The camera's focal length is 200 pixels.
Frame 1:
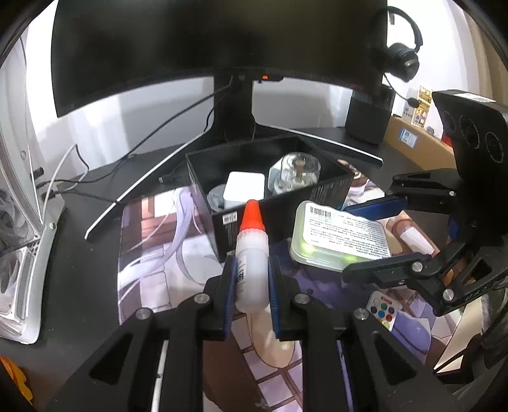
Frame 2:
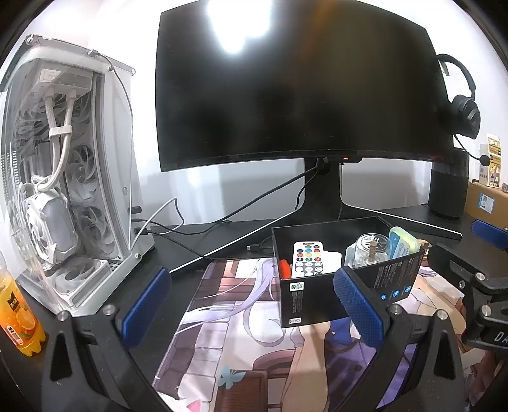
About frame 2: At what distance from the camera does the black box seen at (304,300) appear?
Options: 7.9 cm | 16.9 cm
16.9 cm
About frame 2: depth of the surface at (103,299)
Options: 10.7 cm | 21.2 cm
21.2 cm
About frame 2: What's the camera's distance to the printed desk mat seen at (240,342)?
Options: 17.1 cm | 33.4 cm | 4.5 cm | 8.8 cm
17.1 cm
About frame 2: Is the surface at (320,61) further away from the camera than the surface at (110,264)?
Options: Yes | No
No
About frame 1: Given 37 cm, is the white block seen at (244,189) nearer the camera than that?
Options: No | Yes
Yes
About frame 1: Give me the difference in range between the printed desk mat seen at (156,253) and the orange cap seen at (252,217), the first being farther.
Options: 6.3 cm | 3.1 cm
6.3 cm
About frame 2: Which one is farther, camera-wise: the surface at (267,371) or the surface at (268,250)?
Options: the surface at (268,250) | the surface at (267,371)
the surface at (268,250)
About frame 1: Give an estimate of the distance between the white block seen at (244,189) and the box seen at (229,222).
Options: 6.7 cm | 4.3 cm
6.7 cm
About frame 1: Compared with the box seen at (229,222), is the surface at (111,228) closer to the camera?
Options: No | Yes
No
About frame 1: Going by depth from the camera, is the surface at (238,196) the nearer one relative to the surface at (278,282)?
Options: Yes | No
No
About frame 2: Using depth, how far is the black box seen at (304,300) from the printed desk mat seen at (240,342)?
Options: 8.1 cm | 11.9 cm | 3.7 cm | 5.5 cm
8.1 cm
